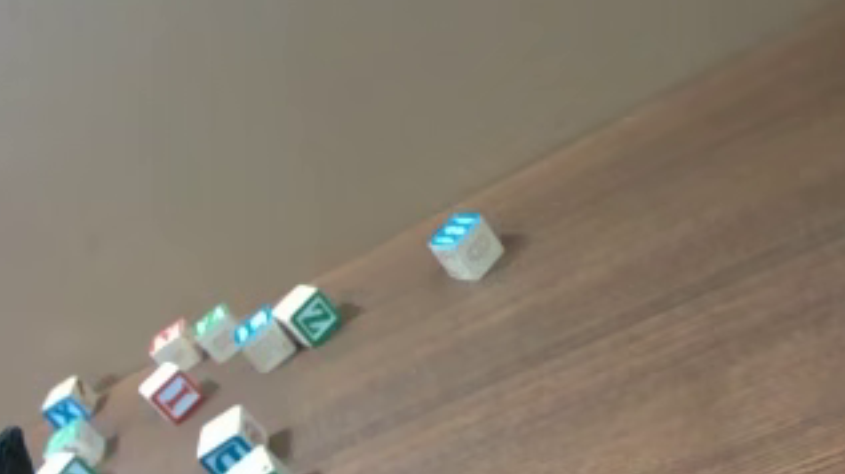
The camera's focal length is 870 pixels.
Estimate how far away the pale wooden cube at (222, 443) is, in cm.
47.6
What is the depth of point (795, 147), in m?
0.466
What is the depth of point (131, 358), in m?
0.756
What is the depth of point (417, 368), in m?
0.495
